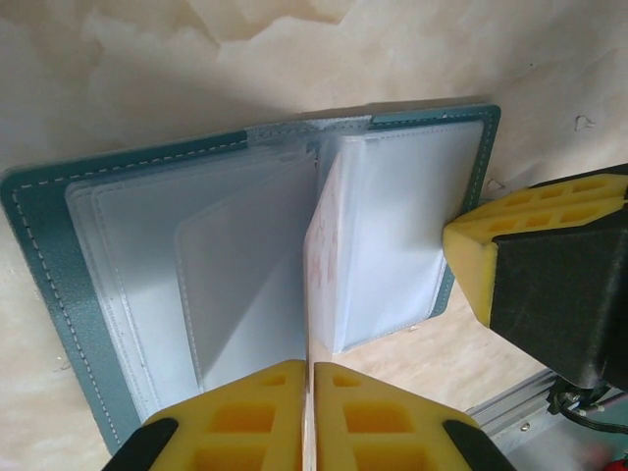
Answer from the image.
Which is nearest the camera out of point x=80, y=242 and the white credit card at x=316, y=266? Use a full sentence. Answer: Between point x=80, y=242 and the white credit card at x=316, y=266, the one closer to the camera is point x=80, y=242.
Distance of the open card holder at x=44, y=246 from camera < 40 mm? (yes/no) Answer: no
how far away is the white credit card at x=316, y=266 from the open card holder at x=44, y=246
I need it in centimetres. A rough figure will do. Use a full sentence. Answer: In the real scene, the open card holder at x=44, y=246 and the white credit card at x=316, y=266 are separated by 8 cm, point to point.
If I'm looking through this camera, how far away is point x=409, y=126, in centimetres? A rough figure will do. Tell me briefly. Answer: The distance from the camera to point x=409, y=126 is 13 cm.
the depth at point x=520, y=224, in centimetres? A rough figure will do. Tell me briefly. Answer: The depth of point x=520, y=224 is 13 cm.
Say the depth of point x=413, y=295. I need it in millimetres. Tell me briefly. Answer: The camera sees point x=413, y=295 at a depth of 175 mm.
